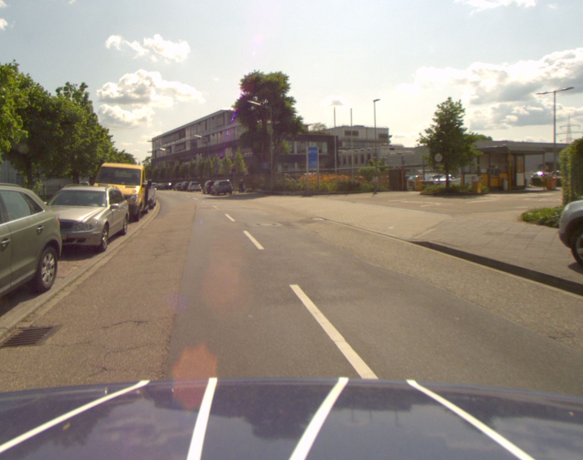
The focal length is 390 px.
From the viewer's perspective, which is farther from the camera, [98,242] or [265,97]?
[265,97]

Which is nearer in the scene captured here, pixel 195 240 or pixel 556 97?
pixel 195 240

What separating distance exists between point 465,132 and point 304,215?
1738cm

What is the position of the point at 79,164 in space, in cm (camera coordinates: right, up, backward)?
(-1410, 427, -2316)

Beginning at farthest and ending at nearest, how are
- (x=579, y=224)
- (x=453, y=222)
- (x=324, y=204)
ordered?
(x=324, y=204)
(x=453, y=222)
(x=579, y=224)

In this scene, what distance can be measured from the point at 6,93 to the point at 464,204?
21843 millimetres

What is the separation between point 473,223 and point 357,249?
5.88 m

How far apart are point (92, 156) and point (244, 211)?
12.5 metres

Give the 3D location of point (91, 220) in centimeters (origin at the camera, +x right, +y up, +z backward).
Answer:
(-451, 19, -799)

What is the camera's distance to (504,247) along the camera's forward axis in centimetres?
921

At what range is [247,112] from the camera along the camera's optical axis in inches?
1590

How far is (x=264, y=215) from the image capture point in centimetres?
1812

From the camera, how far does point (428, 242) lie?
1009 centimetres

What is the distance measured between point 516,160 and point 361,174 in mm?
11893

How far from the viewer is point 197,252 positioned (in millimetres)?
8763

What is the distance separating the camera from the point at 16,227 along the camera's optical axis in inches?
185

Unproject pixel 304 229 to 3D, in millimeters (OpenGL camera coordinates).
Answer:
(304, 51, -12961)

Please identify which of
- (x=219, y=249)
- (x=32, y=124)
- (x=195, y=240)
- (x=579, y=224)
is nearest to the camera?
(x=579, y=224)

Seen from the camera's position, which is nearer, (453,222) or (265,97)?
(453,222)

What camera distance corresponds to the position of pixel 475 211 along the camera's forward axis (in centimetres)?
1806

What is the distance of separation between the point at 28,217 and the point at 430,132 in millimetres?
29714

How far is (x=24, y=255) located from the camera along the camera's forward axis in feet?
14.3

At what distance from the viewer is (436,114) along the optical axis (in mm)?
30496
